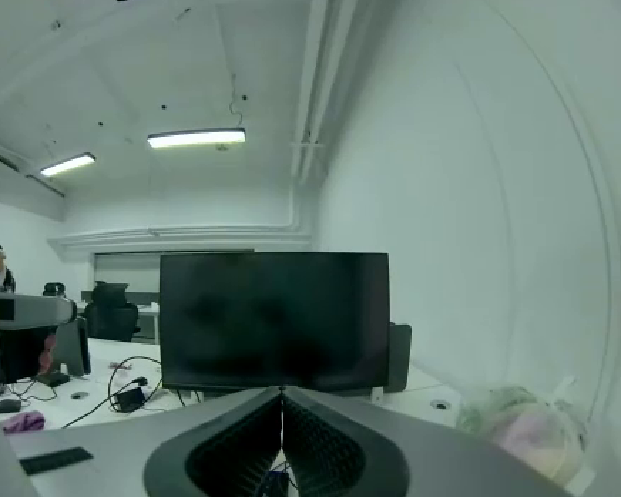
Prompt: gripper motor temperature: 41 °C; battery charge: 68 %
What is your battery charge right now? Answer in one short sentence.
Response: My battery charge is 68 %.

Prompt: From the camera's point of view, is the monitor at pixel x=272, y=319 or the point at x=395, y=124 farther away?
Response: point at x=395, y=124

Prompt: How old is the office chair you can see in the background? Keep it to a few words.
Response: Can't tell from the photo.

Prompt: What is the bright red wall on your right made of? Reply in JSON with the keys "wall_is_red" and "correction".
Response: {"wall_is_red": false, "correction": "The wall on the right is white, not bright red."}

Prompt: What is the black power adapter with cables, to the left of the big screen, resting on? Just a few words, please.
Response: On the white desk.

